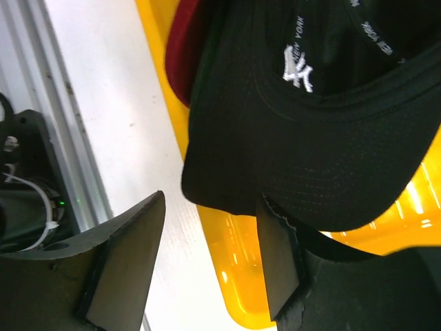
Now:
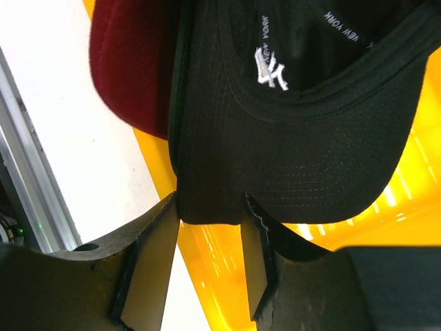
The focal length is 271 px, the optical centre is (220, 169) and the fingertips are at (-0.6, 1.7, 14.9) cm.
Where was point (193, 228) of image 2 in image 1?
[215, 211]
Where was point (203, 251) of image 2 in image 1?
[226, 235]
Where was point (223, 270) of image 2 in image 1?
[242, 259]
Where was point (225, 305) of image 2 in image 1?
[242, 290]
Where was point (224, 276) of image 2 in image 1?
[243, 264]
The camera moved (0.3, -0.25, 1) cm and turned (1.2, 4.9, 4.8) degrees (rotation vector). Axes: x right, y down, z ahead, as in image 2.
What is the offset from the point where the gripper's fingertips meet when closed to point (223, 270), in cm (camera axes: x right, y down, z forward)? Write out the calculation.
Same point in image 1: (242, 259)
Lens distortion: small
Without the rotation = (242, 259) rotated by (-1.2, -4.9, -4.8) degrees = (227, 264)
Parallax in y = 264 − 270 = -6 px, too small to triangulate
Depth ≈ 22.1 cm
Right of the camera = (x − centre x) × depth / focal length = (223 − 220) × 22.1 / 271 = 0.2 cm
Down from the camera = (y − centre y) × depth / focal length = (270 − 169) × 22.1 / 271 = 8.2 cm
From the fingertips = (right, down, depth) − fingertips = (0.2, 8.2, 22.1) − (-0.6, 1.7, 14.9) = (0.8, 6.5, 7.2) cm
Would the fingertips close on that exact spot? no
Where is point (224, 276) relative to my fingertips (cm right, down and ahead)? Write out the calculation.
Same point in image 1: (243, 264)
Lens distortion: small
Without the rotation = (243, 264) rotated by (-1.2, -4.9, -4.8) degrees = (228, 269)
Parallax in y = 269 − 276 = -7 px, too small to triangulate
Depth ≈ 21.7 cm
Right of the camera = (x − centre x) × depth / focal length = (224 − 220) × 21.7 / 271 = 0.3 cm
Down from the camera = (y − centre y) × depth / focal length = (276 − 169) × 21.7 / 271 = 8.6 cm
From the fingertips = (right, down, depth) − fingertips = (0.3, 8.6, 21.7) − (-0.6, 1.7, 14.9) = (0.9, 6.9, 6.8) cm
Would the fingertips close on that exact spot? no
